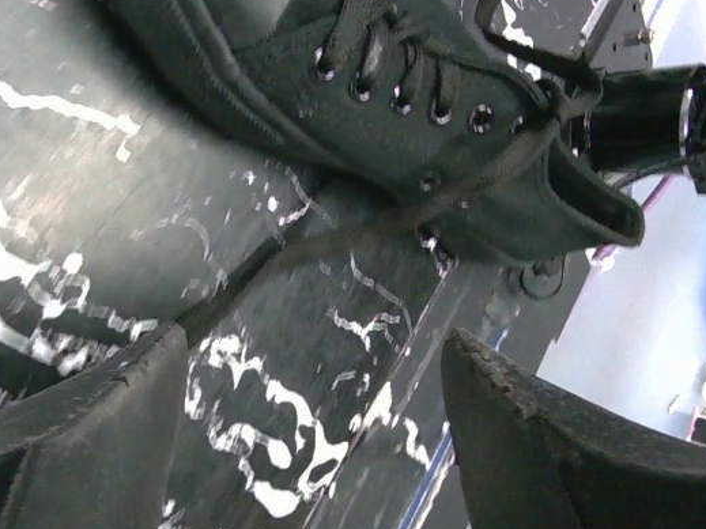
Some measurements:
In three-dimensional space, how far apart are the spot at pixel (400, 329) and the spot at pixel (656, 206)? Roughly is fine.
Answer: 33 cm
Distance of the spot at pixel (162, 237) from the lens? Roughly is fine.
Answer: 18 cm
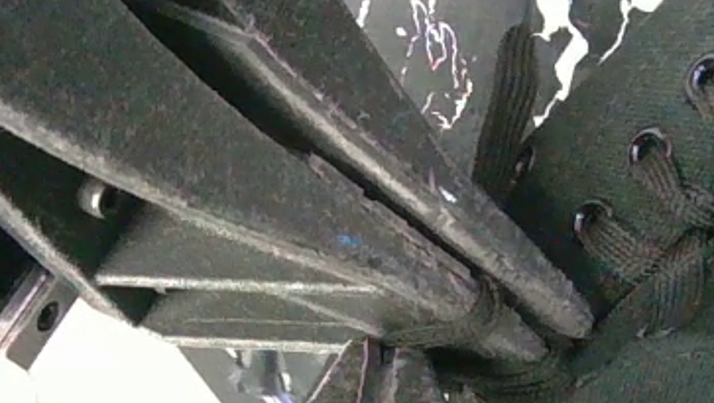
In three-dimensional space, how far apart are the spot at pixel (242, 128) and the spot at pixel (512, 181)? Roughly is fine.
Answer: 8 cm
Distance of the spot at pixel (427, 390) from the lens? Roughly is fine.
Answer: 11 cm
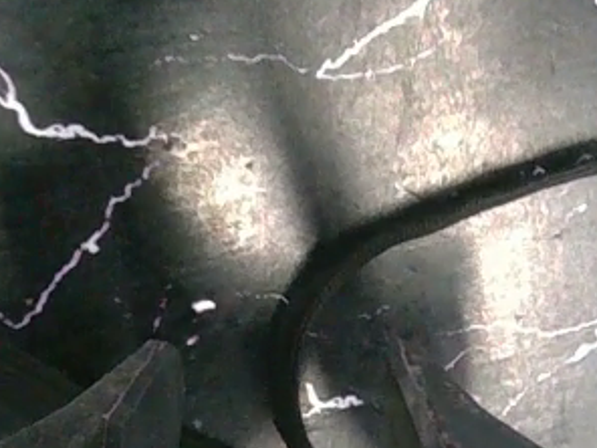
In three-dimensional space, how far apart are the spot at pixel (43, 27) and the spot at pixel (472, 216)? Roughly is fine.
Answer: 9 cm
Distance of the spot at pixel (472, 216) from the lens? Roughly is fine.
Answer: 17 cm
